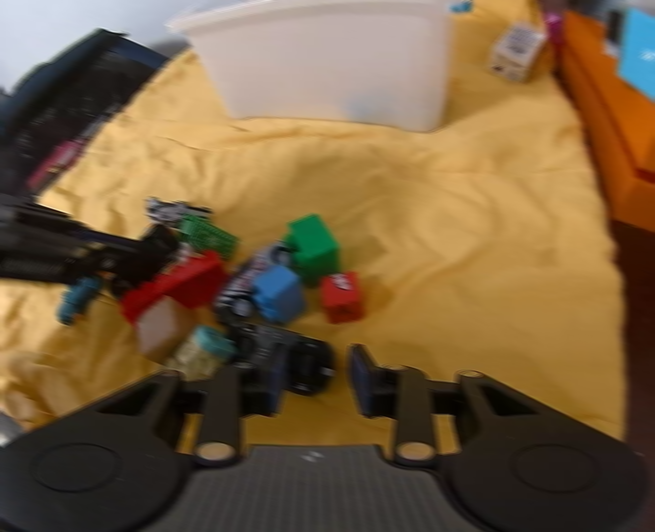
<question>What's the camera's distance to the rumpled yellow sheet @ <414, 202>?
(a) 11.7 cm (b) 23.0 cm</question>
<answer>b</answer>
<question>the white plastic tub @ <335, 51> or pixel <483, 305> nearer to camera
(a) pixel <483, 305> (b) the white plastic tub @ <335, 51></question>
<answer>a</answer>
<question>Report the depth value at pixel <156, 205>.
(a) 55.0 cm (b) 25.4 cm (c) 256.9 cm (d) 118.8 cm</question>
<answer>b</answer>
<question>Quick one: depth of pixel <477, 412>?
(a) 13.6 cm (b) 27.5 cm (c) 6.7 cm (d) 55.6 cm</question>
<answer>c</answer>
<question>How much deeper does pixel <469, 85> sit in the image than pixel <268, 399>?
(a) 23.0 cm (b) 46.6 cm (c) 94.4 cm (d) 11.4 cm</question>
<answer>a</answer>
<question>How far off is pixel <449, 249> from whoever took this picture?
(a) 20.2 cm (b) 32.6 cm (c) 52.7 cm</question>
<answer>a</answer>
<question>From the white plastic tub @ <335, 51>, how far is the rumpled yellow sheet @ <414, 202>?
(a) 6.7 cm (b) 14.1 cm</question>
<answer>b</answer>
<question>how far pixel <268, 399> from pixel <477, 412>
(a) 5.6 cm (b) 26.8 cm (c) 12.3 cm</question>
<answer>a</answer>
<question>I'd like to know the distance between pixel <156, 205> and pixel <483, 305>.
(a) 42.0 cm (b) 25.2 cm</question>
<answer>b</answer>
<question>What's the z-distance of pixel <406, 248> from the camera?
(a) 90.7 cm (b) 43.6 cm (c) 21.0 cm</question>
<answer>c</answer>
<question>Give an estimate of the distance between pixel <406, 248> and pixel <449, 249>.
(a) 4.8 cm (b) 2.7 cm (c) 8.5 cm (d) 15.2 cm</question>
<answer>b</answer>
